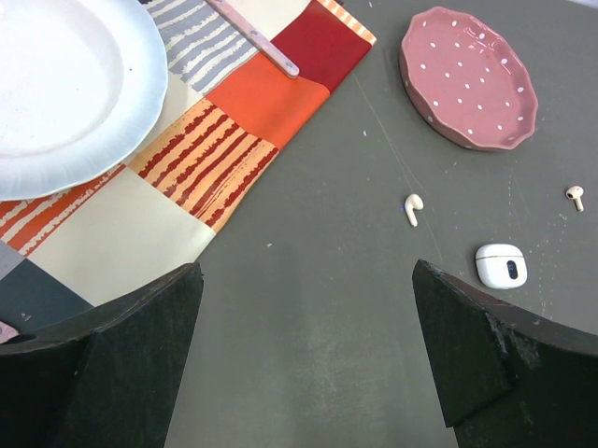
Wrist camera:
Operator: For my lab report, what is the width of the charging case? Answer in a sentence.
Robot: The real-world width of the charging case is close to 2.0 inches.
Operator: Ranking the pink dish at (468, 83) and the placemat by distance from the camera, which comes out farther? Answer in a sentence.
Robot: Ranking the pink dish at (468, 83) and the placemat by depth, the farther comes out as the pink dish.
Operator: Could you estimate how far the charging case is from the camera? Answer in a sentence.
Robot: The distance from the camera to the charging case is 13.9 inches.
